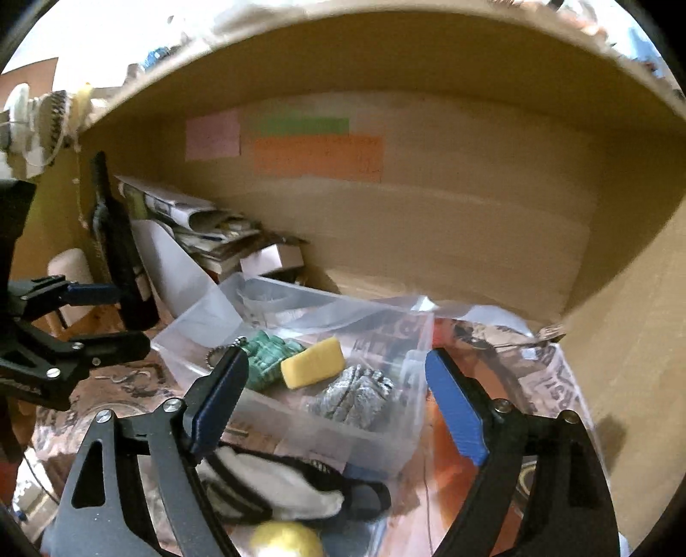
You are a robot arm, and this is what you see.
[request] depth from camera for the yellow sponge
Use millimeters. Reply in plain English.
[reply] Close to 260mm.
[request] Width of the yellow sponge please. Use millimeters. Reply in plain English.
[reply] About 35mm.
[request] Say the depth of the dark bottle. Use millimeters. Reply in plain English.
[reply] The dark bottle sits about 330mm away.
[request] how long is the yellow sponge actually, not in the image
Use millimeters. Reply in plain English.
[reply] About 65mm, I think.
